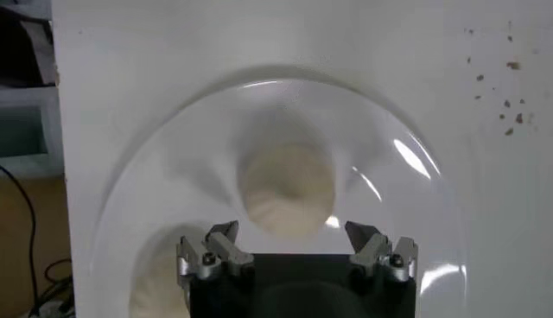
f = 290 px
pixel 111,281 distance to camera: 23.3cm
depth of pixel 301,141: 26.2cm
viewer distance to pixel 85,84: 25.5cm
